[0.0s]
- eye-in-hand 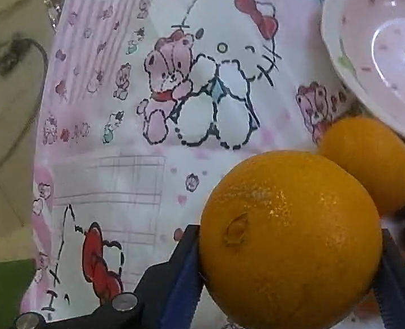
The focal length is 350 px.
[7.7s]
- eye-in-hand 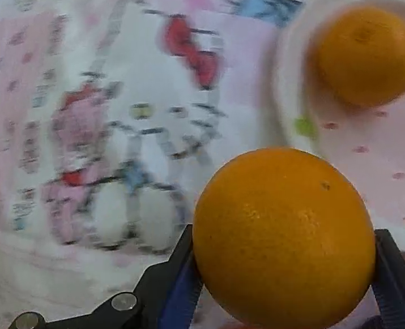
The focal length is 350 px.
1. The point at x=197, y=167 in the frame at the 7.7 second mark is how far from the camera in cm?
Roughly 17.8 centimeters from the viewpoint.
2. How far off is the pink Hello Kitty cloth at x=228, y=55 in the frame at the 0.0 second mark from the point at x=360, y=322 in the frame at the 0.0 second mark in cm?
I get 18.8 centimeters.
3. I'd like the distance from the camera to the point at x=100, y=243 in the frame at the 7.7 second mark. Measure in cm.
16.7 centimeters from the camera.
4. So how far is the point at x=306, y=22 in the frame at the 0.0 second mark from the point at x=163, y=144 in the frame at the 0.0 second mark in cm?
It's about 14.6 centimeters.
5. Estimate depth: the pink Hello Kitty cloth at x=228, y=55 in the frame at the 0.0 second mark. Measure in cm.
That's 22.5 centimeters.
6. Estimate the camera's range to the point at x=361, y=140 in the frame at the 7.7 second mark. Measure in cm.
The depth is 20.3 centimeters.
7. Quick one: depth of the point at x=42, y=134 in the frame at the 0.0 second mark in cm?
I'd say 27.4 centimeters.
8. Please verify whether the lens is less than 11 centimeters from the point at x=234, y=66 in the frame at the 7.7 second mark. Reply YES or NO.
NO.
